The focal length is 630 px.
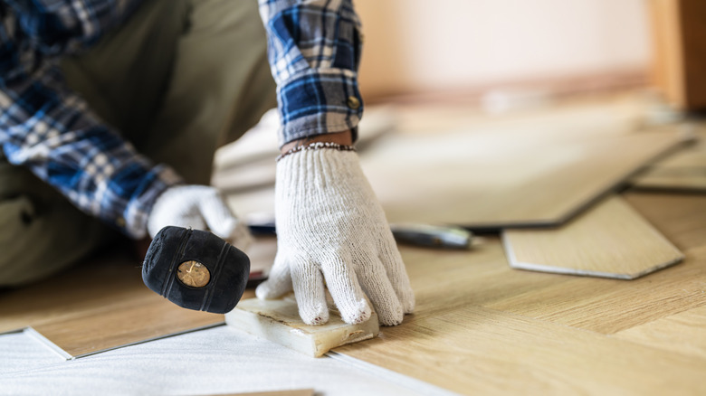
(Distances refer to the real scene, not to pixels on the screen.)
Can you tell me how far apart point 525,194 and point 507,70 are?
11.8 ft

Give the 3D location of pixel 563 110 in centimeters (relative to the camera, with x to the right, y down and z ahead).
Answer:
(129, -54, 385)

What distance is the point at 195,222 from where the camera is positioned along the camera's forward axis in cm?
109

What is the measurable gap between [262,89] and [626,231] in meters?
0.81

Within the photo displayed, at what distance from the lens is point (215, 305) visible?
2.46 feet

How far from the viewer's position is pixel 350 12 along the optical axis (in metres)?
0.96

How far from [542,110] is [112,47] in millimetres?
3187

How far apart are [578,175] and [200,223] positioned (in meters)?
1.05

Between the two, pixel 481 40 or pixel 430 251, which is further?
pixel 481 40

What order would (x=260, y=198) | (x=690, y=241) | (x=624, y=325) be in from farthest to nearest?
(x=260, y=198), (x=690, y=241), (x=624, y=325)

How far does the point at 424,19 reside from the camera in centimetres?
512

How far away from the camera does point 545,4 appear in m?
4.62

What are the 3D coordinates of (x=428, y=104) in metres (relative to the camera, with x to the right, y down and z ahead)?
(0.62, -0.77, 5.17)

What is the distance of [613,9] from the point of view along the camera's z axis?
434cm

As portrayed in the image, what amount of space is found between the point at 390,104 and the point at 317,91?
4.55m

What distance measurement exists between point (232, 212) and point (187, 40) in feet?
1.69

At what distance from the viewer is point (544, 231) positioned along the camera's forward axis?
1.25m

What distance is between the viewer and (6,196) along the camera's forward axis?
4.13ft

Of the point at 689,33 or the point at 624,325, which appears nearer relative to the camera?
the point at 624,325

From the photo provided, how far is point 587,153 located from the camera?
2.04m

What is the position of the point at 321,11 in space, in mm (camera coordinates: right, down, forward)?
(-46, -274, 918)

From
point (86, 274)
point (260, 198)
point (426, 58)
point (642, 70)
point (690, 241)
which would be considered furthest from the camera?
point (426, 58)

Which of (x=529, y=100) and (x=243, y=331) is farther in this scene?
(x=529, y=100)
